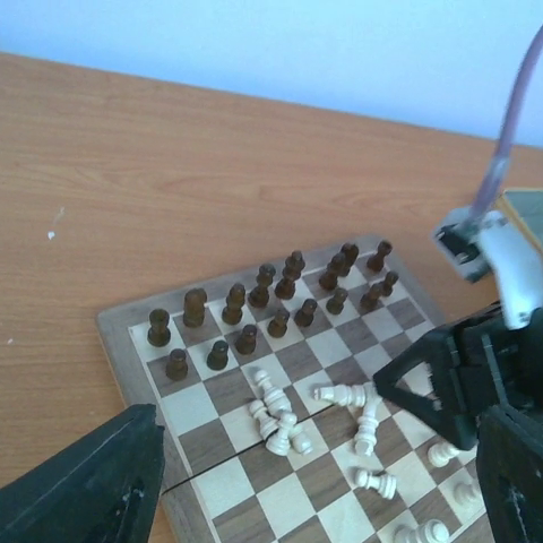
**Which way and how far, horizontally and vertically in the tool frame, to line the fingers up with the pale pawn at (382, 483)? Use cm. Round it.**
To line the gripper up with the pale pawn at (382, 483) in its own frame, it should move 4 centimetres to the right and 19 centimetres down.

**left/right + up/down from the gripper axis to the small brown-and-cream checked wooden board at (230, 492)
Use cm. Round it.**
To center the small brown-and-cream checked wooden board at (230, 492) on the tool axis, the gripper moves 6 centimetres to the left and 18 centimetres down.

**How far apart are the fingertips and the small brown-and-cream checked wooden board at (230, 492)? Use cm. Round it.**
About 23 centimetres straight-line.

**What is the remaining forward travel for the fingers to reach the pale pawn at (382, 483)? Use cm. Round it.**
14 centimetres along the approach axis.

